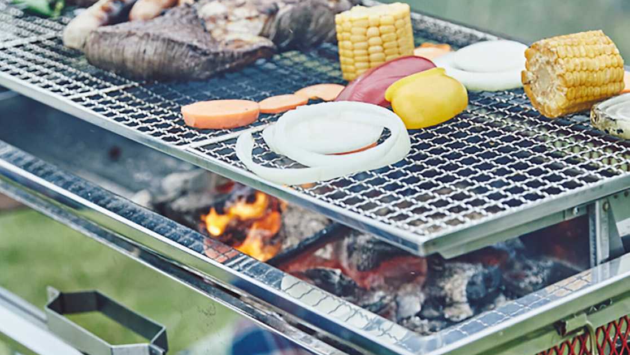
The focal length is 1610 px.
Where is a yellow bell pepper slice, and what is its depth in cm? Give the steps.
Position in the image: (426, 98)
Edges: (387, 101), (467, 95)
Size in the image = sqrt((467 - 387)^2 + (101 - 95)^2) = 80 px
Real size: about 4.8 cm
Distance = focal length * real size / size in the image = 1610 * 4.8 / 80 = 96.6 cm
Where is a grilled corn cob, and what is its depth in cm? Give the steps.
Position in the image: (572, 72)
Edges: (524, 86), (621, 58)
Size in the image = sqrt((621 - 524)^2 + (86 - 58)^2) = 101 px
Real size: about 5.9 cm
Distance = focal length * real size / size in the image = 1610 * 5.9 / 101 = 94.0 cm
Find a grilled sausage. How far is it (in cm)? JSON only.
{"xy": [101, 15], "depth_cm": 112.6}
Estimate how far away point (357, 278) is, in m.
1.01
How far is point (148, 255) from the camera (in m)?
0.98
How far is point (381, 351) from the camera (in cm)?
83.3
